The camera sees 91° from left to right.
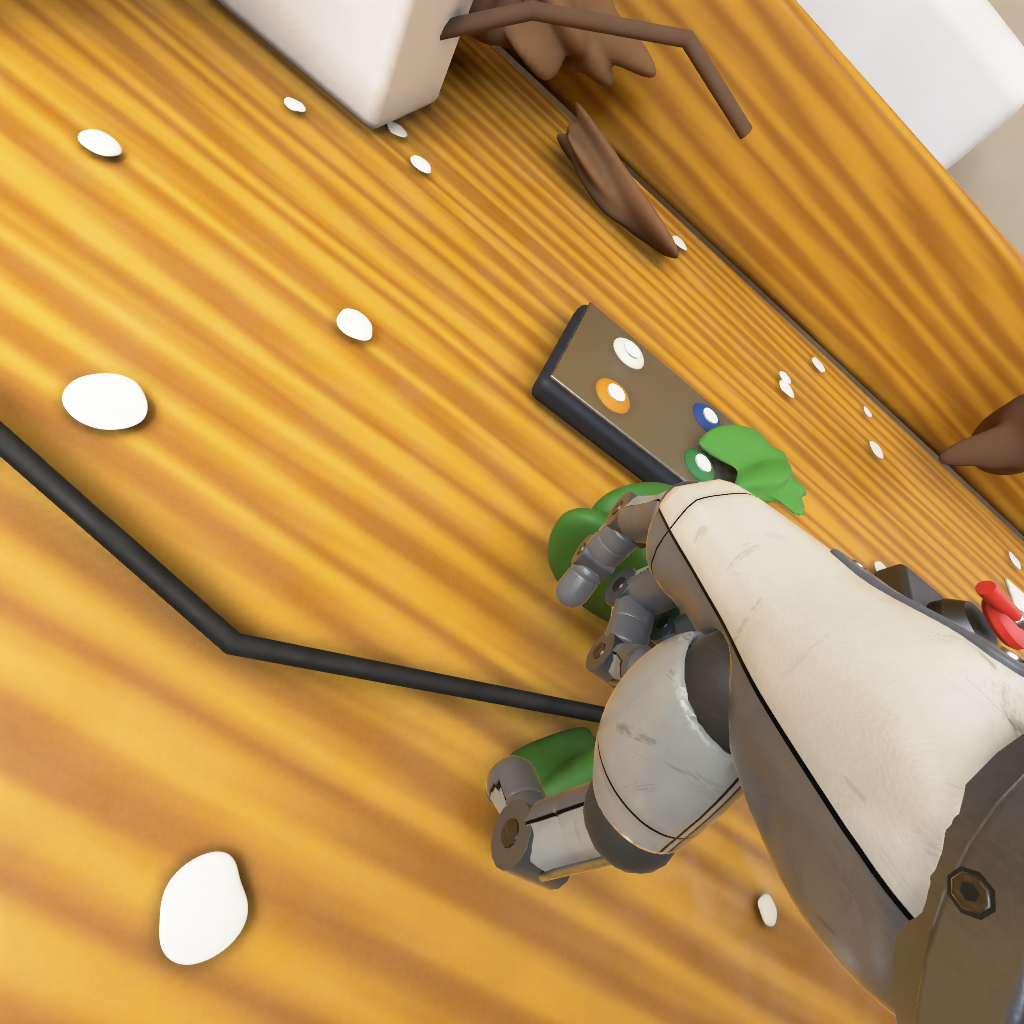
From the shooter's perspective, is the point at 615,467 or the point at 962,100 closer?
the point at 615,467

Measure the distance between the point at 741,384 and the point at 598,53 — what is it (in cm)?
42.5

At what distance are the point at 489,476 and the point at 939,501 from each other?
84.4 cm

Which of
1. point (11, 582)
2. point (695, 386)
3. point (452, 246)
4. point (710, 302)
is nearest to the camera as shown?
point (11, 582)

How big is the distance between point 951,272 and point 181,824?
3.360 ft

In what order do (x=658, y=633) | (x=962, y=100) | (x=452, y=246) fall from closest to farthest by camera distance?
(x=658, y=633)
(x=452, y=246)
(x=962, y=100)

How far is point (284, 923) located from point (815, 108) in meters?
0.940

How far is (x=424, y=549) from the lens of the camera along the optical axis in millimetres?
301

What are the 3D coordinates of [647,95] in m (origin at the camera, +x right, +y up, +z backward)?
(0.186, 0.570, -0.690)

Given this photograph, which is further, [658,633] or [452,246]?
[452,246]

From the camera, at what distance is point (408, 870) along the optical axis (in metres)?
0.226

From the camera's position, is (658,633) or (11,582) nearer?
(658,633)

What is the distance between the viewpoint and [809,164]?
26.93 inches

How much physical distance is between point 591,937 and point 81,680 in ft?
0.859

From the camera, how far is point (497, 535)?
0.333 metres

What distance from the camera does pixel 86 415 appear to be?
0.236 m

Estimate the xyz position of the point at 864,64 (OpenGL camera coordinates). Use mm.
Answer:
(577, 733, -825)

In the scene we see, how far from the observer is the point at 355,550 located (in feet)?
0.916

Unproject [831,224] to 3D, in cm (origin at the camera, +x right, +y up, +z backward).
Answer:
(45.8, 41.2, -72.2)

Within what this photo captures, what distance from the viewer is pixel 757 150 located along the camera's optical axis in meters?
0.692

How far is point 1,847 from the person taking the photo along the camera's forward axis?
17.0 cm

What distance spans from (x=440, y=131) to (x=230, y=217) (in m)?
0.298

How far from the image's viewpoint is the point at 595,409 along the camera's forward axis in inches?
15.84
